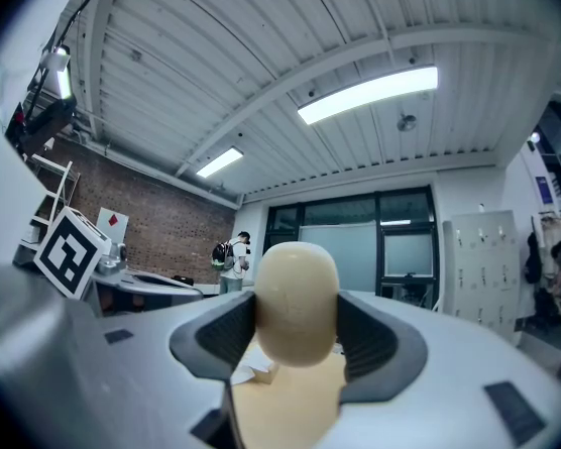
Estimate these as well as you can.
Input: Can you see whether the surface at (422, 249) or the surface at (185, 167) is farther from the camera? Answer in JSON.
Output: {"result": "surface at (185, 167)"}
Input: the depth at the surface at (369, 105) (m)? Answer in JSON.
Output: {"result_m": 1.16}
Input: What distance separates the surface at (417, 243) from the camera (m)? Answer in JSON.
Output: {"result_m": 1.79}
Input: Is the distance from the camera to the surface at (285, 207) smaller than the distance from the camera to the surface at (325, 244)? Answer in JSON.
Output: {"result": false}
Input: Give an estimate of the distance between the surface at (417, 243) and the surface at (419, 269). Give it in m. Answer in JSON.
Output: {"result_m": 0.40}
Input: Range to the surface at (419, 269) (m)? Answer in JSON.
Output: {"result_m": 1.70}
